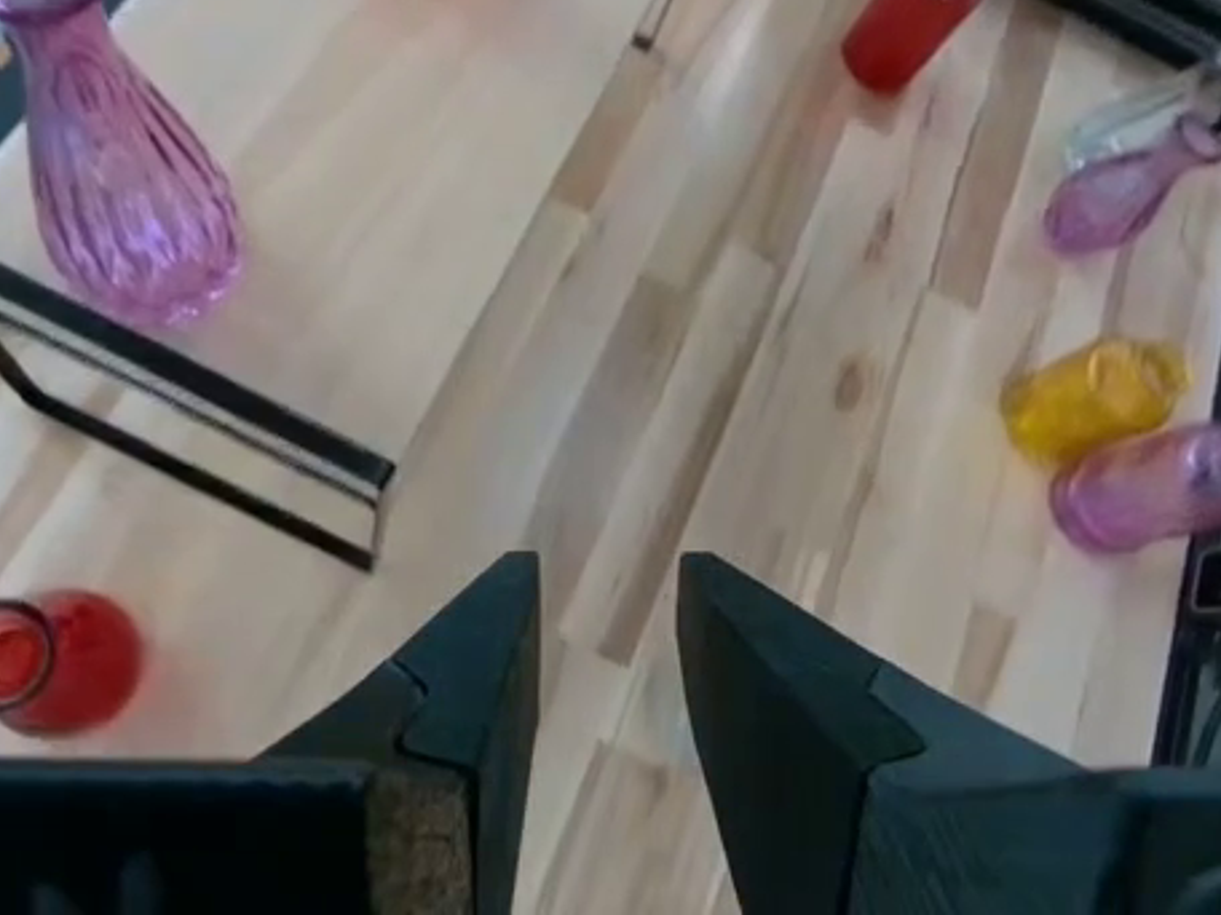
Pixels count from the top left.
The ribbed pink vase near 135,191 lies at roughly 27.8 centimeters from the camera.
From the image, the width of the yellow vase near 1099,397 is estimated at 5.8 centimeters.
